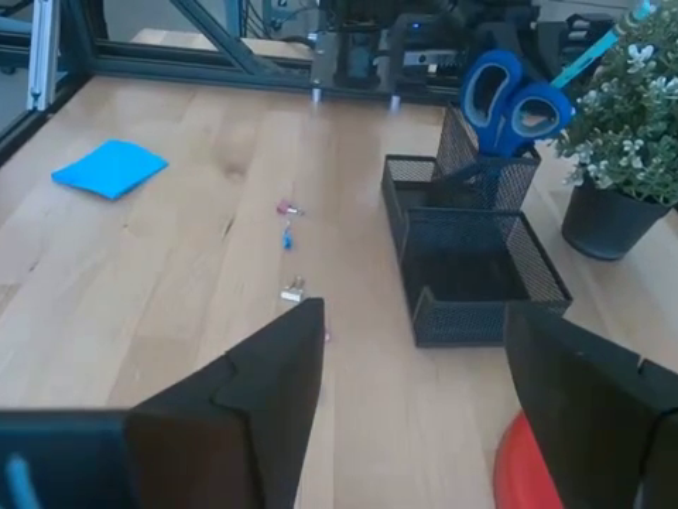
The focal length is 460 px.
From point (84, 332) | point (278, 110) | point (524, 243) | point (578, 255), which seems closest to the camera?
point (84, 332)

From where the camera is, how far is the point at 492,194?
1.242ft

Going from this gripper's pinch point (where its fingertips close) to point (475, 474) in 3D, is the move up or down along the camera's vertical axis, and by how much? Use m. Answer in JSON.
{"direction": "down", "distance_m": 0.116}

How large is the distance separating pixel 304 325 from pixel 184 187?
410 millimetres

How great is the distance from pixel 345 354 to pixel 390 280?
0.086m

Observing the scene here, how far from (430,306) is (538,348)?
22.8cm

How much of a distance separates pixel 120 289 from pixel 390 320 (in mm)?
210

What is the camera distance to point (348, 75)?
24.53 inches

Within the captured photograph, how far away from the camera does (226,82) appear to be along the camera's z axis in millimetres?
638

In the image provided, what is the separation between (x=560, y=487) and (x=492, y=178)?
317 millimetres

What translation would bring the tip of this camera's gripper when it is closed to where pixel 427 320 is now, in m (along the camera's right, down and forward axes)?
(0.045, 0.028, 0.212)

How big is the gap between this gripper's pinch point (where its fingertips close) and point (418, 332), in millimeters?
236

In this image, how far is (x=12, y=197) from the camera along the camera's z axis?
0.435 m

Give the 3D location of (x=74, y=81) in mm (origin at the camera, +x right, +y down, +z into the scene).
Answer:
(-342, -224, 612)

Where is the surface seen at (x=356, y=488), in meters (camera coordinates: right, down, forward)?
(0.011, 0.136, 0.267)

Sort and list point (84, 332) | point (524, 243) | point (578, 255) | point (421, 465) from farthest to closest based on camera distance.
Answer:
1. point (578, 255)
2. point (524, 243)
3. point (84, 332)
4. point (421, 465)

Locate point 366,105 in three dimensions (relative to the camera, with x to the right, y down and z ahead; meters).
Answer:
(0.039, -0.207, 0.637)

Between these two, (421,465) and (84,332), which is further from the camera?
(84,332)

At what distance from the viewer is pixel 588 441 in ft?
0.232

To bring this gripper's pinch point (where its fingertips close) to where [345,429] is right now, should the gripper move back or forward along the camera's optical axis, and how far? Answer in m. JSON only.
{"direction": "forward", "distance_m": 0.184}

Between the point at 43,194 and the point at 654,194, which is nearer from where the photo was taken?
the point at 654,194

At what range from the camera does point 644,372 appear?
0.067 m

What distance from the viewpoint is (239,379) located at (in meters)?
0.071

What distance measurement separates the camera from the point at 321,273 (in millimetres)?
392

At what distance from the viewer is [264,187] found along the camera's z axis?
1.565 ft

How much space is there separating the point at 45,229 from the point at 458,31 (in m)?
0.374

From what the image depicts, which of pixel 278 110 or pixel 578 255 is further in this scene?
pixel 278 110
